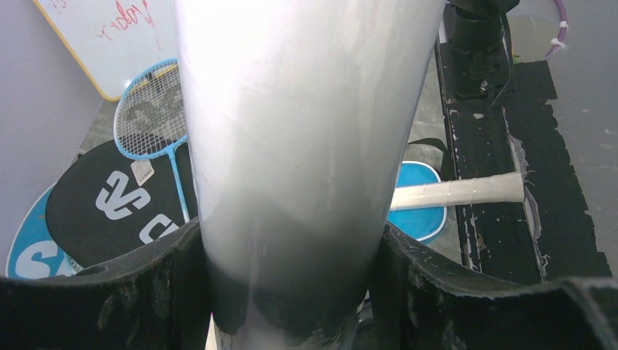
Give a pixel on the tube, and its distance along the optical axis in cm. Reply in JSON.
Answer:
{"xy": [299, 131], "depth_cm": 6.5}

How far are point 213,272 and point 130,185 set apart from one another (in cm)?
48.9

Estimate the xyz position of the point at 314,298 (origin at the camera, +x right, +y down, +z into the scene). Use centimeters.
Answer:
(0.2, 3.5, 9.2)

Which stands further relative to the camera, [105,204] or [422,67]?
[105,204]

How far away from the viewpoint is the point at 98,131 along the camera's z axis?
66.0 cm

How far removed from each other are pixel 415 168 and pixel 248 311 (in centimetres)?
31.7

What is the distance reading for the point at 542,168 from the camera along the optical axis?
345 mm

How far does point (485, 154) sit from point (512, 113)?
0.07 meters

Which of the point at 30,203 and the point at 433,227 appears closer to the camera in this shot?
the point at 433,227

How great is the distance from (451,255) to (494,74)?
9.87 inches

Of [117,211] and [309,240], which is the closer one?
[309,240]

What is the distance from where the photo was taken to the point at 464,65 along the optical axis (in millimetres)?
433

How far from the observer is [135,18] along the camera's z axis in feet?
2.00

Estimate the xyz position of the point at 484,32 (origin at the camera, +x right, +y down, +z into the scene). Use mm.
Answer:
(229, -187, 404)

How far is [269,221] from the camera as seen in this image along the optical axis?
0.251 feet

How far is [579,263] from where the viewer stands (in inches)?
11.59

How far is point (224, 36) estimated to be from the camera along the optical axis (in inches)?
2.31

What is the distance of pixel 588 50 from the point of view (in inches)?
15.54
